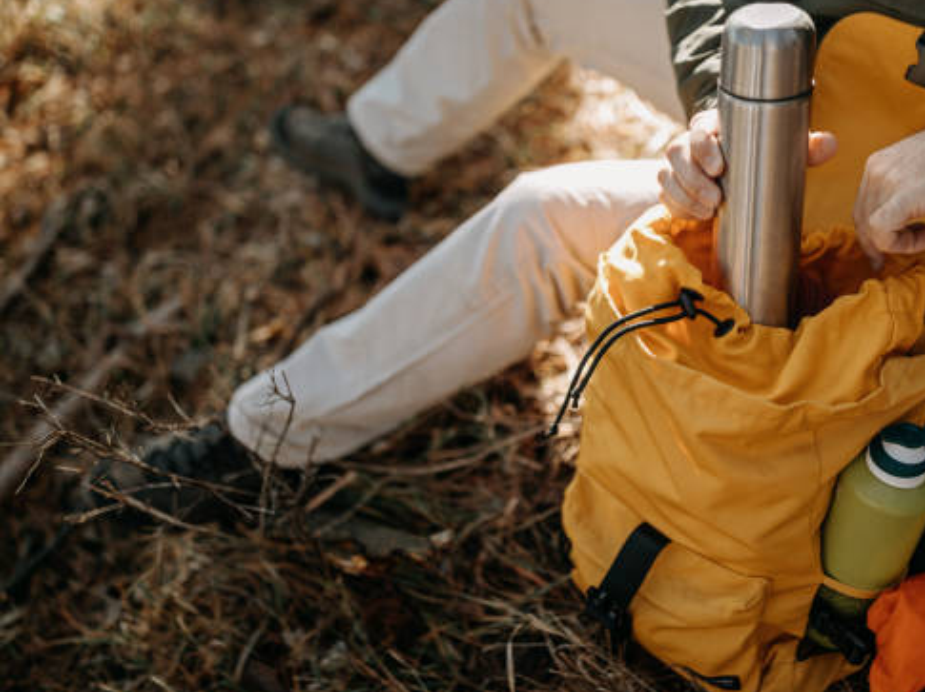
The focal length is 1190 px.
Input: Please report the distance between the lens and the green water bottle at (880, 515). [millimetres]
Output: I'd say 974 mm.
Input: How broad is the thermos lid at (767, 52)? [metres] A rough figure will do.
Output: Somewhere near 0.07 m.
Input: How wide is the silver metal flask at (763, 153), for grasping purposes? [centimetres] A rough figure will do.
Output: Best guess: 6 cm.
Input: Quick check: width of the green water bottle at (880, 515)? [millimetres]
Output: Roughly 78 mm.
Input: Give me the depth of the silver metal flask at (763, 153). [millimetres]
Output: Close to 892 mm.
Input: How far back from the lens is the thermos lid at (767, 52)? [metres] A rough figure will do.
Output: 0.84 m or so.
